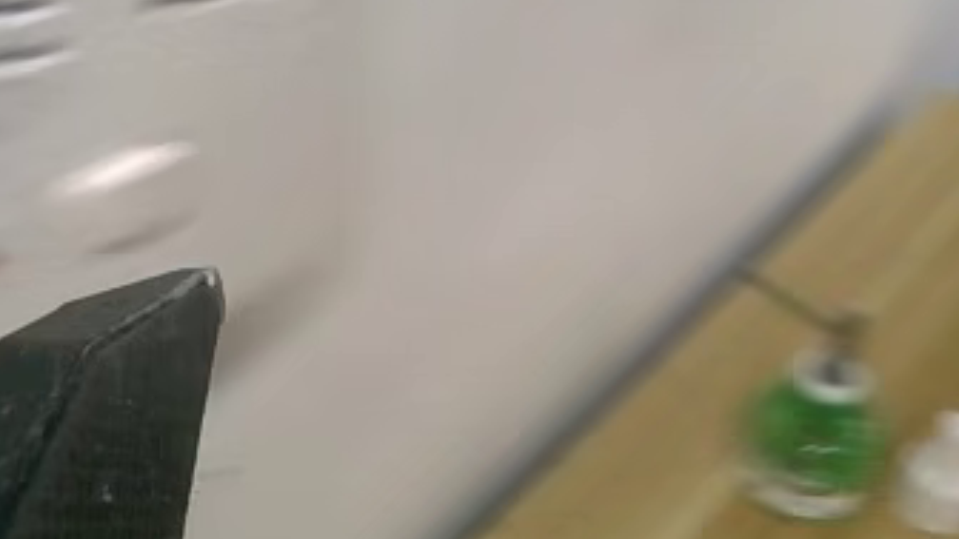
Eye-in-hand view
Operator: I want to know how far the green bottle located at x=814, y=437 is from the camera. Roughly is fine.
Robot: Depth: 0.37 m.
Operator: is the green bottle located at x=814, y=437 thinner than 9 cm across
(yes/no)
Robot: yes
